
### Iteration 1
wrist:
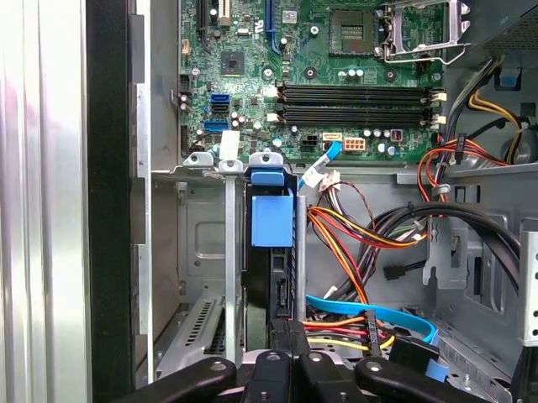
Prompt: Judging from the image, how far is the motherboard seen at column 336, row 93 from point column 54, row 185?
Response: 241 mm.

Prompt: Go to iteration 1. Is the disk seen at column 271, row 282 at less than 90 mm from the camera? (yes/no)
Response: No.


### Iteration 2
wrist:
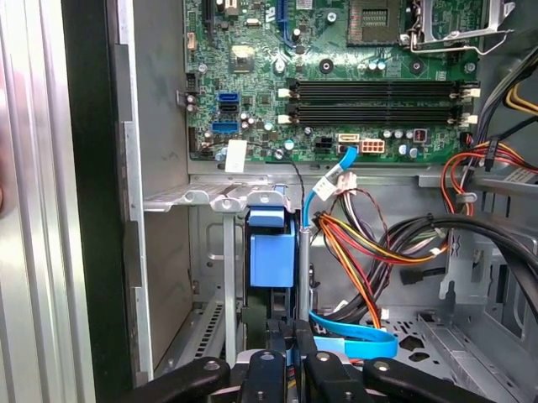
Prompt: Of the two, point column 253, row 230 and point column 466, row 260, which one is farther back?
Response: Point column 466, row 260.

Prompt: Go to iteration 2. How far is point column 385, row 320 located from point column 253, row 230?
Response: 220 mm.

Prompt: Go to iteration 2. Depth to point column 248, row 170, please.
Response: 307 mm.

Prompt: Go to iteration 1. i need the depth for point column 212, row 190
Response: 327 mm.

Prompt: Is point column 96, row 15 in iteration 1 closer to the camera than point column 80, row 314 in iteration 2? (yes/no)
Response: Yes.

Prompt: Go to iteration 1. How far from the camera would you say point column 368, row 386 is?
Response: 101 mm.

